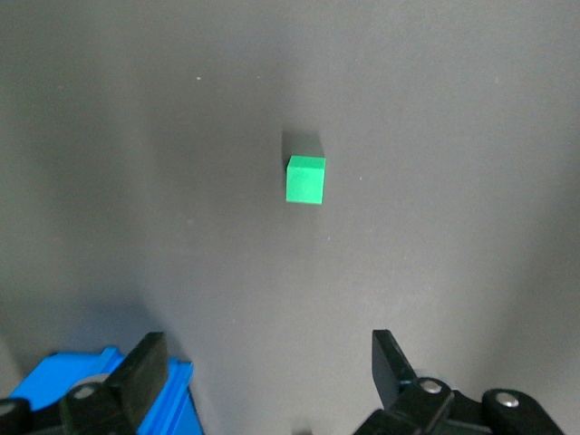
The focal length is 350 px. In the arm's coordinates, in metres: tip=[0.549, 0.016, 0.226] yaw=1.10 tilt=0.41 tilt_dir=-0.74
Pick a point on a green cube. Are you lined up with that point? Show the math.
Green cube: pixel (305, 180)
Going straight down, the gripper lands at: (305, 188)
Gap right in the picture: about 0.001 m
Gap up in the picture: about 0.007 m
Picture right, in the arm's axes = (cos(yaw), sin(yaw)) = (cos(1.10), sin(1.10)) = (0.454, 0.891)
Picture up, in the arm's axes = (-sin(yaw), cos(yaw)) = (-0.891, 0.454)
Move = gap right * picture right + gap up * picture up = 0.001 * (0.454, 0.891) + 0.007 * (-0.891, 0.454) = (-0.006, 0.004) m
Target = tip + move = (0.549, 0.016) + (-0.006, 0.004) = (0.543, 0.020) m
Distance to move = sqrt((-0.006)^2 + 0.004^2) = 0.007 m
Lined up (within 0.02 m)? 0.007 < 0.02, so yes
